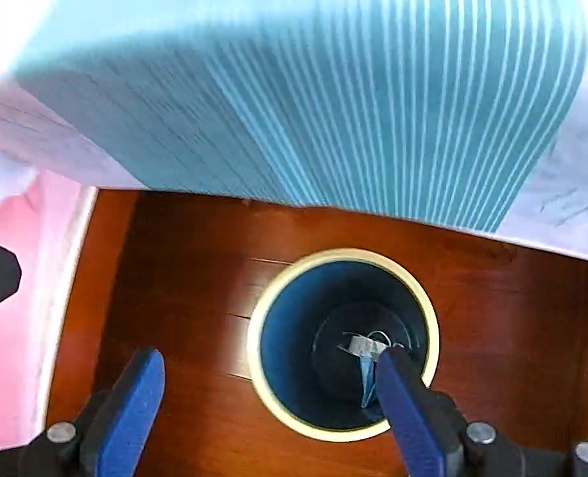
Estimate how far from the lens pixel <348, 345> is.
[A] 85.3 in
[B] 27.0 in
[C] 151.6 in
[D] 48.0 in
[B] 27.0 in
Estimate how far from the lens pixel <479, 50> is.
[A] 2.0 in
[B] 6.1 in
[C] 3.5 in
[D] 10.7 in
[C] 3.5 in
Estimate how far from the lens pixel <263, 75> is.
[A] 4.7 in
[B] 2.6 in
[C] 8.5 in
[A] 4.7 in
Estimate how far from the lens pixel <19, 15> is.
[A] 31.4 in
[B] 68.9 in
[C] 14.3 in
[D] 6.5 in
[D] 6.5 in
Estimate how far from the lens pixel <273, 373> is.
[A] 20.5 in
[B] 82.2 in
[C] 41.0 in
[A] 20.5 in
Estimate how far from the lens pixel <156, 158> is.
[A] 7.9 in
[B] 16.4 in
[A] 7.9 in
